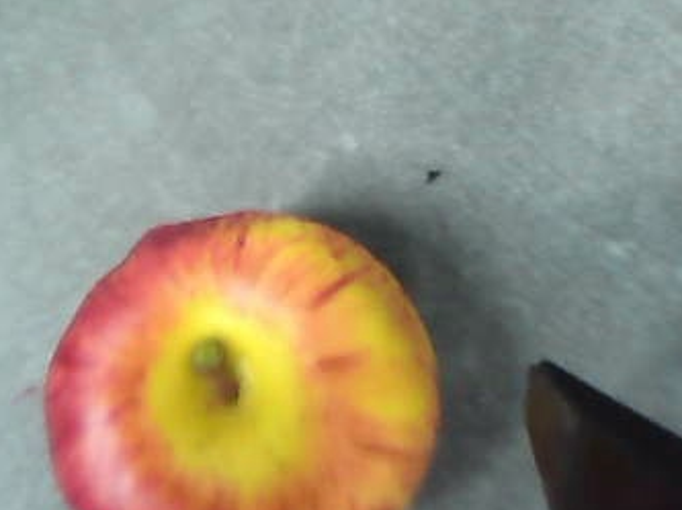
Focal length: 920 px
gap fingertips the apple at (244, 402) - 3 centimeters
